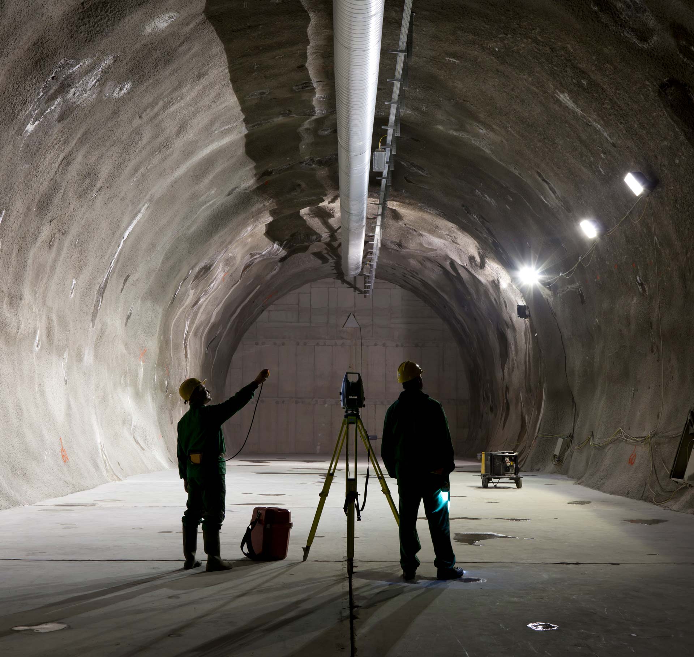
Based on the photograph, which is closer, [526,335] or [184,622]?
[184,622]

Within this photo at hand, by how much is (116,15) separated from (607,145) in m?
5.71

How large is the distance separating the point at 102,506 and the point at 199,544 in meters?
3.25

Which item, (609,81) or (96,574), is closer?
(96,574)

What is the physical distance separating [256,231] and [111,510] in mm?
9752

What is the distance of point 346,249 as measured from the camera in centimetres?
1827

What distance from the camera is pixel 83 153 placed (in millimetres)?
9375

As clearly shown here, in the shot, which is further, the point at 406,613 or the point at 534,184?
the point at 534,184

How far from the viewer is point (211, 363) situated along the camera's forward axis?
22984 mm

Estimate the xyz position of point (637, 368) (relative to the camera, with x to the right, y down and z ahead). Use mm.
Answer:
(4243, 580, 11820)

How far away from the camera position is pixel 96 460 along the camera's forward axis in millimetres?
12883

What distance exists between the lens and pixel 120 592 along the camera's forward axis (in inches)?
187

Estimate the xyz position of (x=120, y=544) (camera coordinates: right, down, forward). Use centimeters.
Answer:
(-185, 177, 663)

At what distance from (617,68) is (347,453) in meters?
5.08

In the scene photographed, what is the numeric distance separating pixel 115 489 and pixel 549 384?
30.6ft

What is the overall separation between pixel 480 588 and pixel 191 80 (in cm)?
674

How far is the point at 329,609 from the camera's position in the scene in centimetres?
430

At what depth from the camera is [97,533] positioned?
7238 millimetres

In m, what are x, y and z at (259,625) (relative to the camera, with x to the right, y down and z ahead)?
(-0.43, 1.45, 3.96)

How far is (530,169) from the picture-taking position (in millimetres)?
11766

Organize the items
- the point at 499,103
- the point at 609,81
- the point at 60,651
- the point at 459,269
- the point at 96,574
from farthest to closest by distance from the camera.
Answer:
the point at 459,269 > the point at 499,103 > the point at 609,81 > the point at 96,574 > the point at 60,651

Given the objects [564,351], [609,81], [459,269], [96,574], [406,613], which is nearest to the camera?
[406,613]

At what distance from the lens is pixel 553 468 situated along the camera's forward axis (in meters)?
15.9
